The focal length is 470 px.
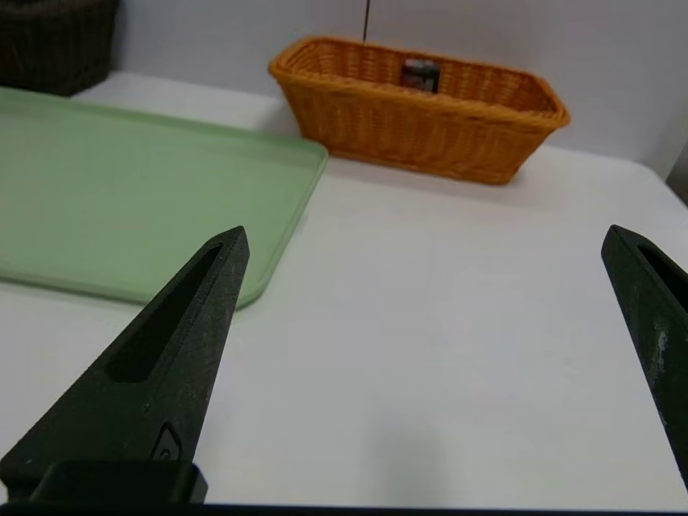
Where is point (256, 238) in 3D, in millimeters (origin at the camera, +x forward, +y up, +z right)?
(354, 15, -64)

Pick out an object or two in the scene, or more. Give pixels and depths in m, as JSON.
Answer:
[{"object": "packet", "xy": [420, 75], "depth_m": 0.479}]

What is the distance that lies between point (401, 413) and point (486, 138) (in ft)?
0.970

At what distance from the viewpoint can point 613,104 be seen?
563 mm

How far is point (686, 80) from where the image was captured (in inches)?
20.89

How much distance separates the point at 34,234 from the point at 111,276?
0.073 meters

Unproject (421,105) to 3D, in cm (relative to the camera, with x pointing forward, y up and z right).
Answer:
(41.4, 13.7, 7.0)

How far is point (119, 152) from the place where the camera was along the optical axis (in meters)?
0.445

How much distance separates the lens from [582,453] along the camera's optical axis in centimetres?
22.8

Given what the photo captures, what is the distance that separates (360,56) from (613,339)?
43.9cm

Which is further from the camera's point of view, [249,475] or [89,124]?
[89,124]

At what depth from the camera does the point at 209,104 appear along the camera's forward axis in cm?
58.6

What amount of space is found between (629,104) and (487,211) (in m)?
0.302

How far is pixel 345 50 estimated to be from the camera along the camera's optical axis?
57.3 centimetres

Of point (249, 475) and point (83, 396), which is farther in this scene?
point (249, 475)

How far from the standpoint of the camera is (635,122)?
0.569m

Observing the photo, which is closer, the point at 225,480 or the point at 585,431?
the point at 225,480

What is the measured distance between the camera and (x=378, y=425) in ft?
0.765
